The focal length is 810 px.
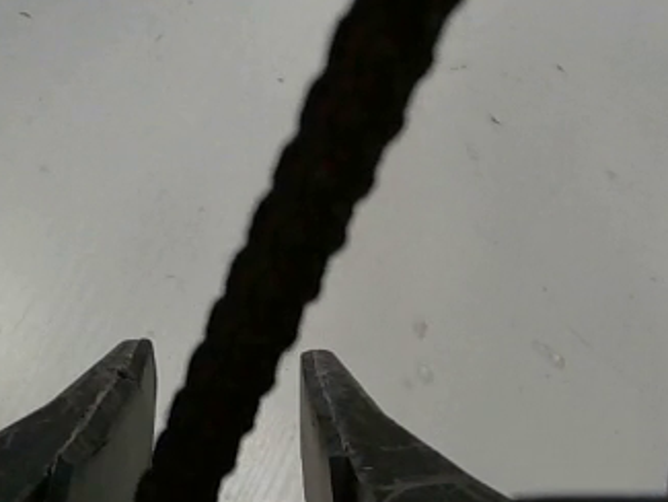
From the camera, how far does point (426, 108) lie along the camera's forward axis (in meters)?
0.315

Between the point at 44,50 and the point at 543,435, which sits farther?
the point at 543,435

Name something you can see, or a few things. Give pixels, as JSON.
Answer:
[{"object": "cable", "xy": [334, 147]}]

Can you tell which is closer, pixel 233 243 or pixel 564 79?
pixel 233 243

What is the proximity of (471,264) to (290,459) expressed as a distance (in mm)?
102

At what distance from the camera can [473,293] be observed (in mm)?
289

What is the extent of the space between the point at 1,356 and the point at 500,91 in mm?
221

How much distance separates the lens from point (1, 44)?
0.249 m

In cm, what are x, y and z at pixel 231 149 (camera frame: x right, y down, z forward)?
(-3.5, -3.4, 27.0)

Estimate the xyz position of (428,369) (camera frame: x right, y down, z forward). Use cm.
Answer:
(3.1, 3.9, 26.8)

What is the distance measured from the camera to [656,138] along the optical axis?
0.365m

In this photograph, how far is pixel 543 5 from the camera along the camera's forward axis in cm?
36.9

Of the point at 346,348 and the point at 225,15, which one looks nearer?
the point at 346,348

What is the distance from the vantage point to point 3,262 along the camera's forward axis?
0.222 metres

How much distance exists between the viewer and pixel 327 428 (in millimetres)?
105

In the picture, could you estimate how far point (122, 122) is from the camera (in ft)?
0.841

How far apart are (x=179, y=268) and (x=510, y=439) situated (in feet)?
0.402

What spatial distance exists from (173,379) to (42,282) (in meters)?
0.047
